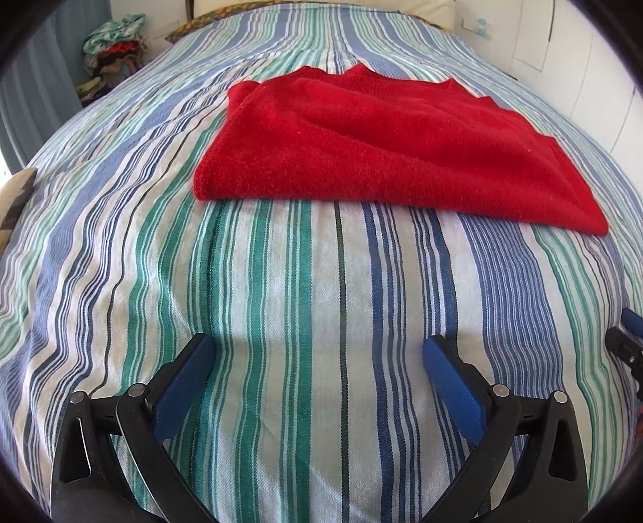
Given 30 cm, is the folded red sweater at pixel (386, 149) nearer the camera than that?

yep

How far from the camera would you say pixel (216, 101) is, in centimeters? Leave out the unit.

21.7

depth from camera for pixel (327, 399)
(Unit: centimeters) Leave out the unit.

7.5

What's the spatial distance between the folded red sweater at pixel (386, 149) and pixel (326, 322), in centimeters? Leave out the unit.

11.0

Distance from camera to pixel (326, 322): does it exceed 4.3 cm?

yep

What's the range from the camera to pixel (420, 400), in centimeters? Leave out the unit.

7.3

